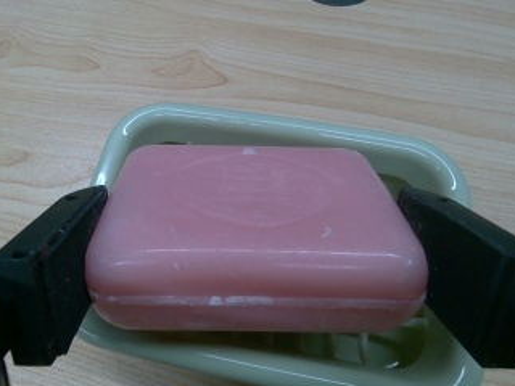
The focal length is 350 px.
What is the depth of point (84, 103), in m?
0.170
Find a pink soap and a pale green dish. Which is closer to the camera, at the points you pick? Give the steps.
Pink soap: at (253, 238), depth: about 7.2 cm
Pale green dish: at (266, 356), depth: about 9.4 cm
Depths: 7.2 < 9.4
Answer: pink soap
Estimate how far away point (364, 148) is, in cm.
12.1
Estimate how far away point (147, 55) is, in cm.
18.2
